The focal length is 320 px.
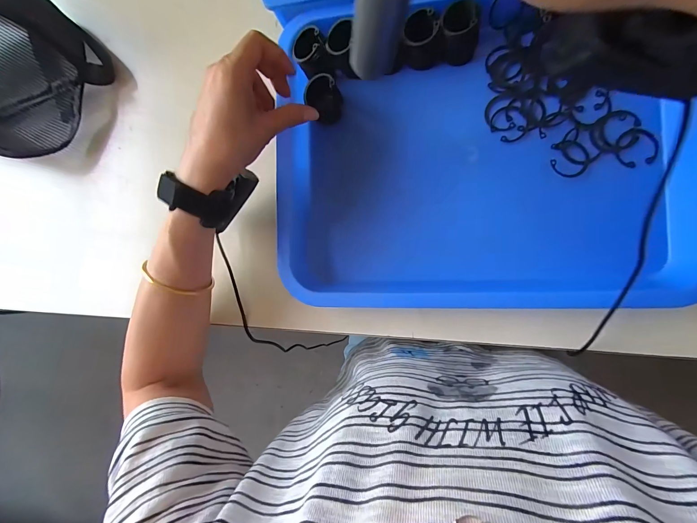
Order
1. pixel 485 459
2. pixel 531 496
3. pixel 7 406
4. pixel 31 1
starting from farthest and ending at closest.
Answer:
pixel 7 406 → pixel 31 1 → pixel 485 459 → pixel 531 496

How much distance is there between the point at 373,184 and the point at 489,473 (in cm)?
27.1

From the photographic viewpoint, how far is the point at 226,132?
0.25 m

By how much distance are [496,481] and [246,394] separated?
3.768ft

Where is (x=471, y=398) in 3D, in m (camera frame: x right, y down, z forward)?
(0.088, 0.098, 0.228)

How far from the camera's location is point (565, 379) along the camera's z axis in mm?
224

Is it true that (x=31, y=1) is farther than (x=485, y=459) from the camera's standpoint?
Yes

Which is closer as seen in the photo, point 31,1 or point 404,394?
point 404,394

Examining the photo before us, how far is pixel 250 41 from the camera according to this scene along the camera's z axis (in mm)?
252

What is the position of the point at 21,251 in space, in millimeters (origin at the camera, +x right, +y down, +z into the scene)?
(-619, -19, 604)

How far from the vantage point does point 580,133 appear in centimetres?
30.4

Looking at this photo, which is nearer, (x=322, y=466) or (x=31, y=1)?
(x=322, y=466)

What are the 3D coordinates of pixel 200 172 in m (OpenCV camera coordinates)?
(-0.120, -0.072, 0.257)

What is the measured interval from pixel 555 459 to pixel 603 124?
298mm

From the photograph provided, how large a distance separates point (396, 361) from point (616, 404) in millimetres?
157

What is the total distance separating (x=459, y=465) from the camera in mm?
182

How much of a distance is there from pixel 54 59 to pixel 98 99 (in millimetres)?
104

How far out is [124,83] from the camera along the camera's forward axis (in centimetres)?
40.4

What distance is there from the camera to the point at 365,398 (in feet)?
0.80

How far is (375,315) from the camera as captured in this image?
0.36m

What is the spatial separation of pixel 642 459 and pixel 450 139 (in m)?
0.29

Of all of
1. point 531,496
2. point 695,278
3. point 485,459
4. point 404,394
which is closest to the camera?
point 531,496

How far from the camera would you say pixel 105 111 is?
1.320 feet
